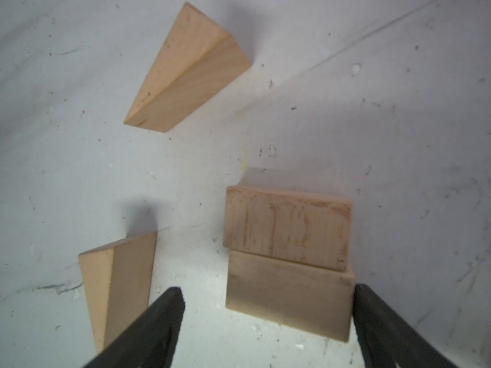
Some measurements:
In 3D, how far are the fingertips from the pale wood block seen at (298, 295) in centimeters? Leave out the unit. -> 1.5
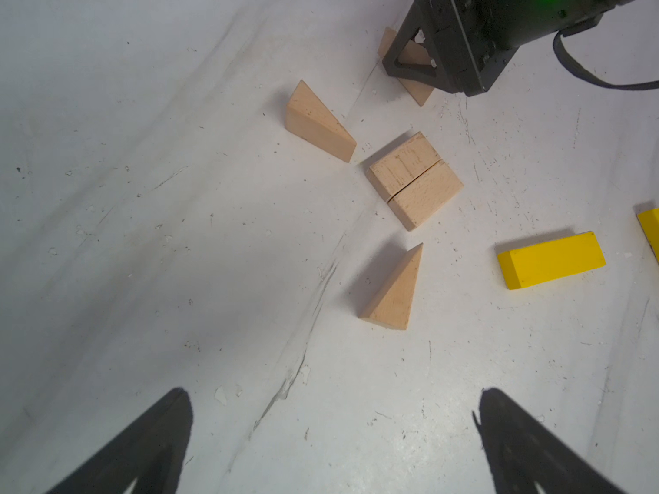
In 3D, how far are the fingertips from the pale wood rectangular block seen at (436, 186) in centimeters? Leave out the unit. -> 19.0
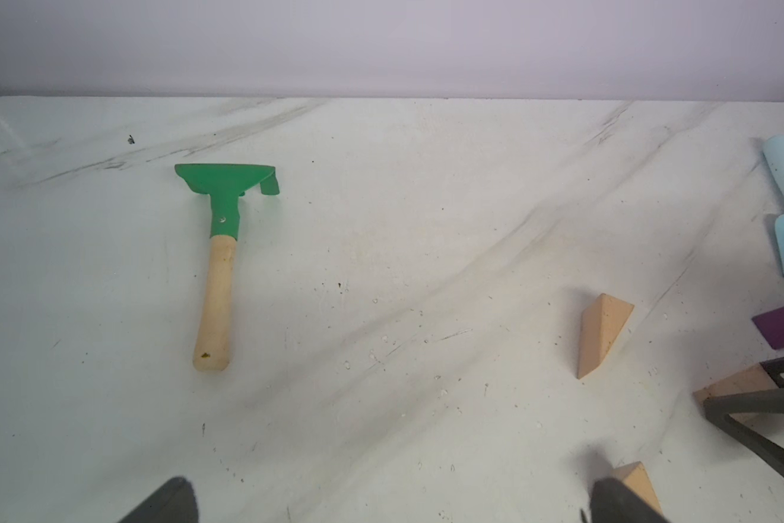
In 3D, how far are the fingertips from the pale wood block seen at (606, 315) in centimeters? Leave out the unit. -> 25.5
